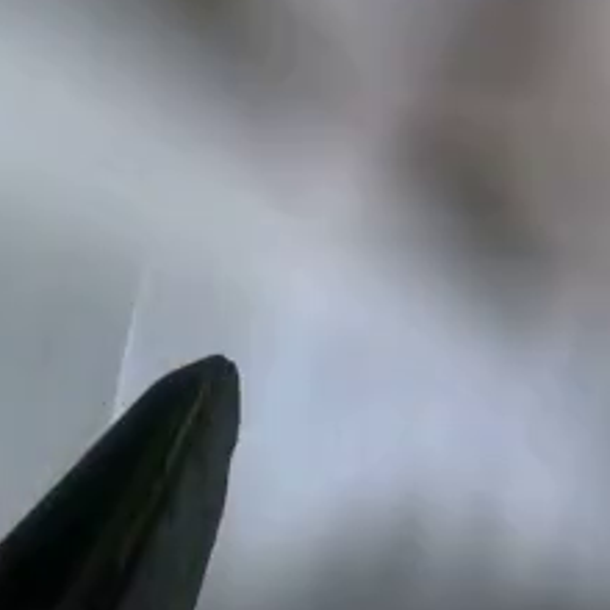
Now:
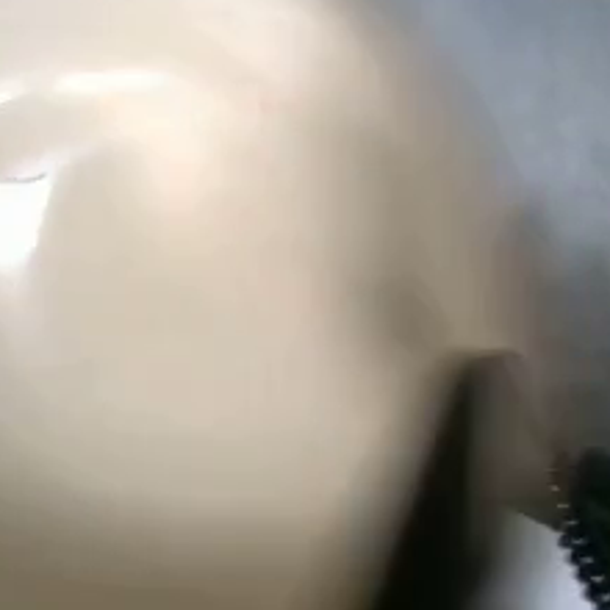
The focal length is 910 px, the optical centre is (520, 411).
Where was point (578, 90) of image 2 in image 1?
[428, 407]
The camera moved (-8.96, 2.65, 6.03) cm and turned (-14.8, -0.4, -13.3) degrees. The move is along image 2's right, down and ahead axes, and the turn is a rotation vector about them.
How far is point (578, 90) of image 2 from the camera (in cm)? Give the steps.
In image 1: (428, 407)
Lens distortion: small
Corrected for the turn = (428, 407) rotated by (14.8, 0.4, 13.3) degrees = (463, 147)
Shift in x = 463 - 578 = -115 px
Pixels from centre = 463 - 520 = -57 px
Depth = (focal length · move right - pixels from centre · move ahead) / shift = (910 · (-8.96) - (-57) · 6.03) / (-115) = (-8153.6 - (-343.71)) / (-115) = -7809.89 / (-115) = 67.9 cm
